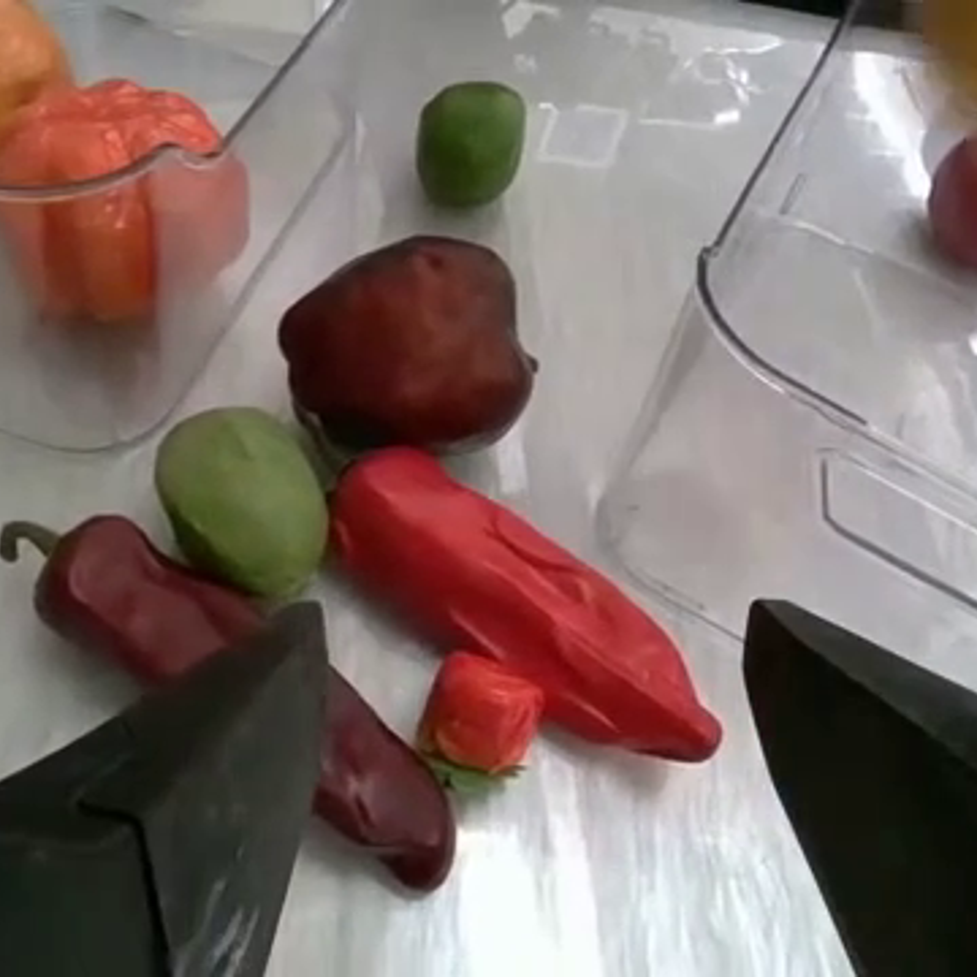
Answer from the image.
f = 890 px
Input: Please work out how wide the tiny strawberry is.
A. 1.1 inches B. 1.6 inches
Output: A
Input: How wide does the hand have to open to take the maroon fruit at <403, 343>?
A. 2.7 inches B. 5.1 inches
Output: A
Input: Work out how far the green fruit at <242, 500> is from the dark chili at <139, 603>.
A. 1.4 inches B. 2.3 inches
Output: A
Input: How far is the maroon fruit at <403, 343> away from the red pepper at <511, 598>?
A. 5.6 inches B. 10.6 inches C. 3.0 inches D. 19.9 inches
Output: C
